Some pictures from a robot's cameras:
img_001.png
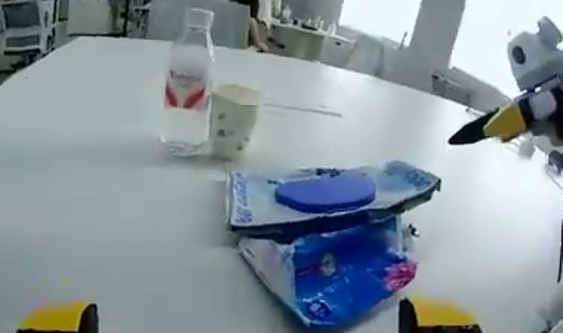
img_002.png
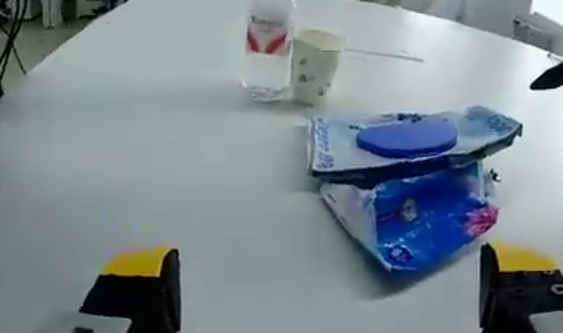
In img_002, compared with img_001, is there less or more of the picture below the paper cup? more
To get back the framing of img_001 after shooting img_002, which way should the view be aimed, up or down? up
